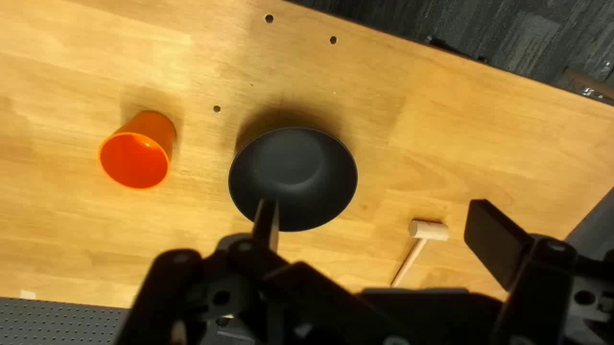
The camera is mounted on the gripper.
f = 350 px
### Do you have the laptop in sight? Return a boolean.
false

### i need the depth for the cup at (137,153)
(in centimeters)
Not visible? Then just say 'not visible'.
45.2 centimeters

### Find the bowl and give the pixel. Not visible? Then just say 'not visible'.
(294,175)

